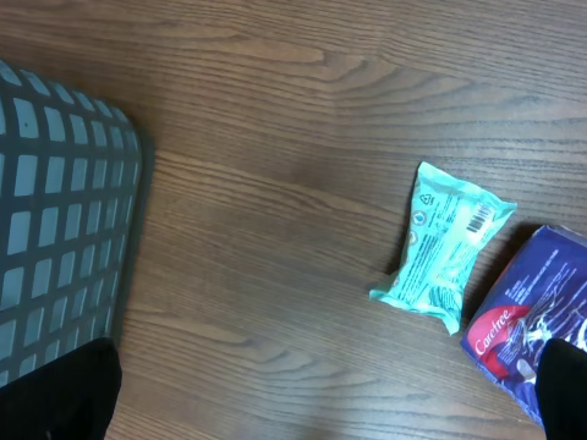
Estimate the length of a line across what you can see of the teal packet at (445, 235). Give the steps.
Actual span ≈ 12.1 cm
Endpoints: (412, 310), (470, 182)
Span in the image = √((470 - 412)² + (310 - 182)²) = 141 px
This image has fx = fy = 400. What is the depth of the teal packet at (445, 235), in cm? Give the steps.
Depth = focal length × actual span / span in the image = 400 × 12.1 / 141 = 34.3 cm
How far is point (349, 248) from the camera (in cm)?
37.3
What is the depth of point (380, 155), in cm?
35.8
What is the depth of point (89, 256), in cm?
31.4
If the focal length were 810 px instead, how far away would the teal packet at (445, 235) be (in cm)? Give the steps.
Depth = focal length × actual span / span in the image = 810 × 12.1 / 141 = 69.5 cm
